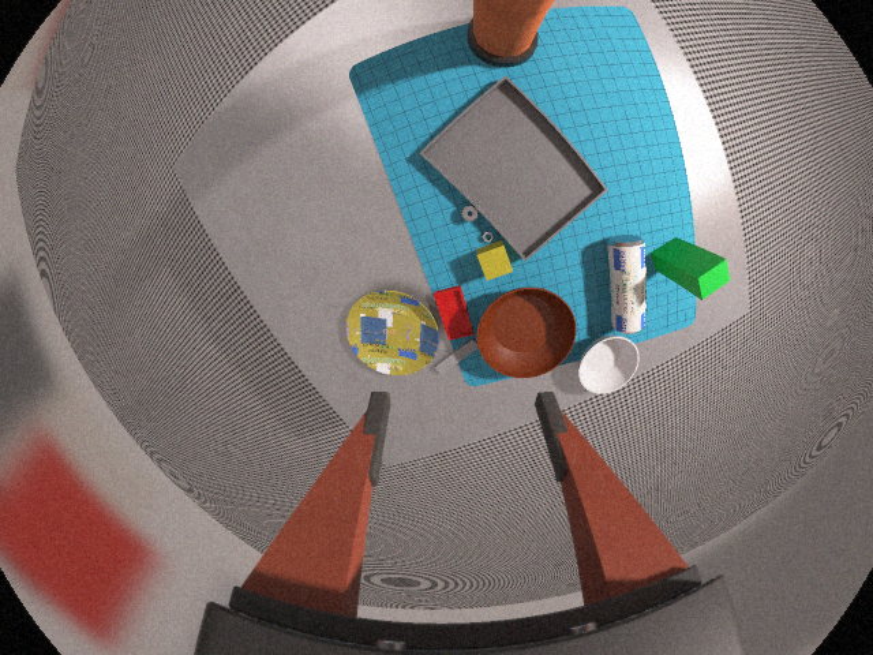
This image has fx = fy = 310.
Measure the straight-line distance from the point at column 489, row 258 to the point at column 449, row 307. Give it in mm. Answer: Approx. 103 millimeters
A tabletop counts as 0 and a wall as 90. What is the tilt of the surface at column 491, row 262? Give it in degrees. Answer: Approx. 0°
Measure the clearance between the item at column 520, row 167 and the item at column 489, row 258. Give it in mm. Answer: Approx. 6 millimeters
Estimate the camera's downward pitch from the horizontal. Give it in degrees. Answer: Approx. 63°
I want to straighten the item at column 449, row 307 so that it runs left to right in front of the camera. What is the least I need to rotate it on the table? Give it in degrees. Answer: Approx. 73°
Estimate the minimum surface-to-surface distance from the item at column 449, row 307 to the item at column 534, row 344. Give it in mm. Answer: Approx. 19 millimeters
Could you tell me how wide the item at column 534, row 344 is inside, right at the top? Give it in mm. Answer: Approx. 137 millimeters
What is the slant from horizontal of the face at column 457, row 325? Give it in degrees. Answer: Approx. 1°
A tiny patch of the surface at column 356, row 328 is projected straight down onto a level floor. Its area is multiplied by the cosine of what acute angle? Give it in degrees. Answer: Approx. 30°
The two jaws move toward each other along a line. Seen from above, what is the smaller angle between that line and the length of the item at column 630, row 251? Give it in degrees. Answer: Approx. 74°
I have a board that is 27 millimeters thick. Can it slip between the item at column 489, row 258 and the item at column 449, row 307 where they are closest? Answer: Yep
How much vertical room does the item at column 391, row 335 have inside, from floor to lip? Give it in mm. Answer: Approx. 14 millimeters
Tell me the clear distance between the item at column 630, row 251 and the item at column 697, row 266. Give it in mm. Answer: Approx. 28 millimeters
